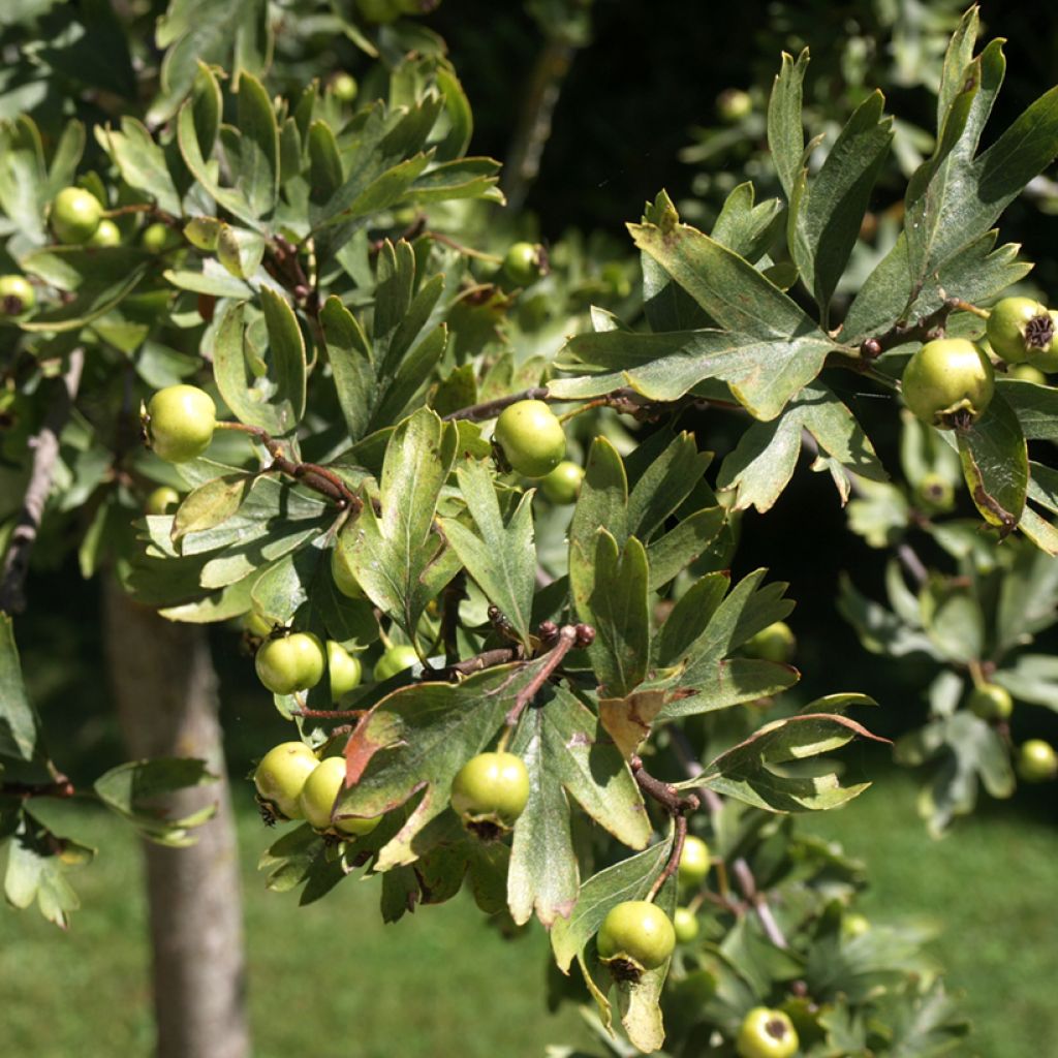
Between the green fruit at pixel column 948, row 383 and the surface at column 272, row 165, the one lying at greater depth is the surface at column 272, row 165.
Seen from the camera, the leaf stem at pixel column 301, row 469 lies at a depth of 267mm.
The distance between the camera and the green leaf at pixel column 694, row 366 comes out to 251mm.
Measured from the camera, the surface at column 538, row 329 is 386mm away.
Of the two, the surface at column 286, row 852 and the surface at column 382, row 154, the one nearest the camera is the surface at column 286, row 852.
The straight-line distance between the green leaf at pixel column 694, row 366 and the green fruit at pixel column 948, row 383 is 35mm.
